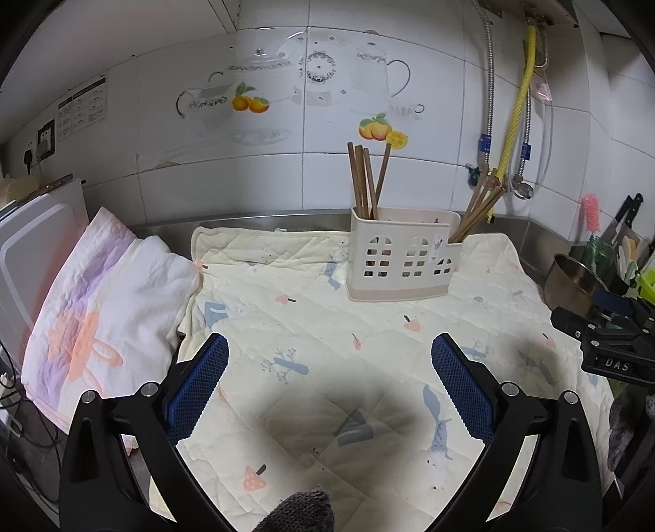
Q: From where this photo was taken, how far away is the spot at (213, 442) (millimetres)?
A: 192 millimetres
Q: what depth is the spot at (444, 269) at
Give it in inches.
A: 16.0 inches
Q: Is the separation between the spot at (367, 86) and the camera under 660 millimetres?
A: Yep
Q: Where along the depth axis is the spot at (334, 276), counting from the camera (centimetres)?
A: 47.0 centimetres
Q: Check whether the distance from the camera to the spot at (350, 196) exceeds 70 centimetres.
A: Nope
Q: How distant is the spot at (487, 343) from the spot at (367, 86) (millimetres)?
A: 480 millimetres
